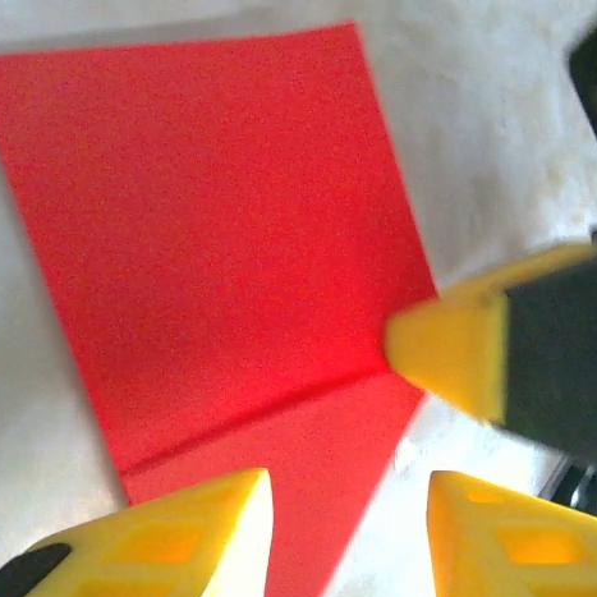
> Looking through the gripper camera, what's the vertical distance between the gripper's aim line and the red sheet at (210, 197), in inches?
In the gripper's frame, the red sheet at (210, 197) sits relative to its pointing line, up or down, at 1.5 in up.
> How far must I push the gripper forward so the fingertips line up with the red sheet at (210, 197), in inches?
Ignoring sideways offset, the red sheet at (210, 197) is ahead of the fingertips along the tool axis by 2.7 in.
> Is the red sheet at (210, 197) leftward or rightward of the gripper?
Measured against the claw, the red sheet at (210, 197) lies left.
